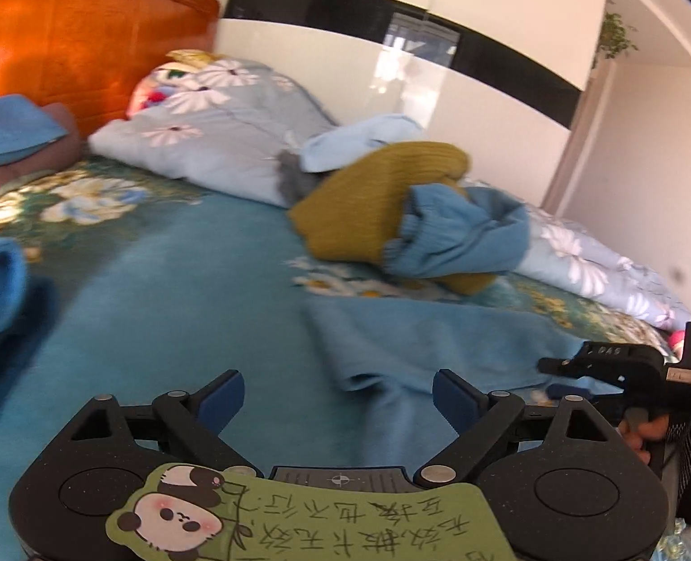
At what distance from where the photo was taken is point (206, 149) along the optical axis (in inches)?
22.47

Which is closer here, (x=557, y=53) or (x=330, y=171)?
(x=330, y=171)

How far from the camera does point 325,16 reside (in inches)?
53.84

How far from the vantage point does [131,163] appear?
560 millimetres

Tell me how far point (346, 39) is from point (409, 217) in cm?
158.5

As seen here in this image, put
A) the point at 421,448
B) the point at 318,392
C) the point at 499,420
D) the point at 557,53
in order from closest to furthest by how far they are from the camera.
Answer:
the point at 499,420
the point at 421,448
the point at 318,392
the point at 557,53

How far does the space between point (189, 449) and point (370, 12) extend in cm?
194.8

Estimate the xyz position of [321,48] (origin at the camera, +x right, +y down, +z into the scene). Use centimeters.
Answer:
(-11.8, -123.2, 146.3)

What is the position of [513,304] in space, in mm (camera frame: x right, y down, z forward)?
(274, 36, 499)

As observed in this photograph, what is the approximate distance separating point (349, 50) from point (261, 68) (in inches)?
25.21

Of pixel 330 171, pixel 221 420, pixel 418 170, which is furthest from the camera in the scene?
pixel 330 171

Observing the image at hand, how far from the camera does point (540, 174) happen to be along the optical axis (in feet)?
5.632

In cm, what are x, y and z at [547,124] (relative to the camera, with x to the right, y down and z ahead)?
(118.9, -93.4, 156.0)

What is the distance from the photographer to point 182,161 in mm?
549

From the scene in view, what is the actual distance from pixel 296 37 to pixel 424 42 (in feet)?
2.208

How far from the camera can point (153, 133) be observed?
56.2cm

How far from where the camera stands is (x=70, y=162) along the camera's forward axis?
49.6cm

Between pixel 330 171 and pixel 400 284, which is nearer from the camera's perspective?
pixel 400 284

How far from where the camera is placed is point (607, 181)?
234.9 centimetres

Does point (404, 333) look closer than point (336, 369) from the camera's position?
No

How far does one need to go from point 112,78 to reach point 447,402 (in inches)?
45.24

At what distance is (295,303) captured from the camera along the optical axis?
355 mm

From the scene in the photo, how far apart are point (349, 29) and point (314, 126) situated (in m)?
0.736
